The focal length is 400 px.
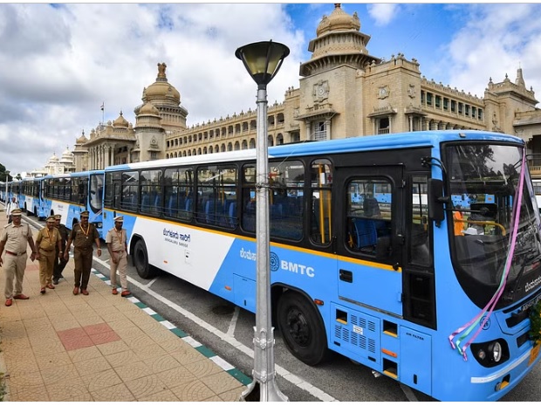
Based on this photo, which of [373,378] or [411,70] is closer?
[373,378]

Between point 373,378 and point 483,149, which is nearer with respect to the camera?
point 483,149

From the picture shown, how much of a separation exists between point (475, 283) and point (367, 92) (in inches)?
1757

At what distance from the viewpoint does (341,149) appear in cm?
446

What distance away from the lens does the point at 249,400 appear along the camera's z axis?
4.02m

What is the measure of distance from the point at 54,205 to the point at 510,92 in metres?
60.3

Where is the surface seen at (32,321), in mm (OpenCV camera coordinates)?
(-3840, 1916, 6389)

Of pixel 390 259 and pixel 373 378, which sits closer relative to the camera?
pixel 390 259

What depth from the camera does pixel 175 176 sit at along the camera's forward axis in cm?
786

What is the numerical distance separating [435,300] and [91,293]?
6.83 meters

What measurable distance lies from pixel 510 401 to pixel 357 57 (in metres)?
48.3

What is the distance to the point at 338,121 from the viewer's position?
45810 millimetres

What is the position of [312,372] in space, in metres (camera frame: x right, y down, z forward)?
(0.50, 2.00, 4.78)

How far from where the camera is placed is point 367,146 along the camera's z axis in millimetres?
4168

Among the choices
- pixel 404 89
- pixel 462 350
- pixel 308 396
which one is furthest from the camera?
pixel 404 89

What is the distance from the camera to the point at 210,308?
7.26m

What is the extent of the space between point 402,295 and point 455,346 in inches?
23.3

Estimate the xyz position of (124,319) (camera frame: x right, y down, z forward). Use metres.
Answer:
(-2.39, 1.91, 6.51)

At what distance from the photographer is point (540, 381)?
466cm

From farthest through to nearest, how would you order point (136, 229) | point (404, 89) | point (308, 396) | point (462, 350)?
point (404, 89) > point (136, 229) > point (308, 396) > point (462, 350)

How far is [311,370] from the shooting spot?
4827mm

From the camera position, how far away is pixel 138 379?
454 centimetres

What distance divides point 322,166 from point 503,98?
63.5 meters
